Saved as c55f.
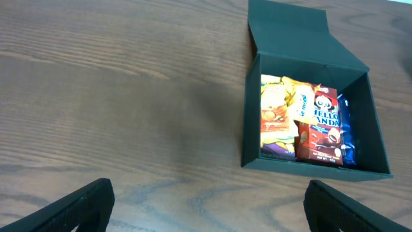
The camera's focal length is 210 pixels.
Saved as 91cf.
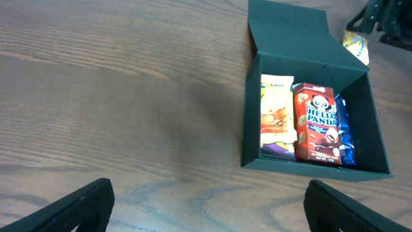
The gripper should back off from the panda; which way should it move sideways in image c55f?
left
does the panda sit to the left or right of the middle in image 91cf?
right
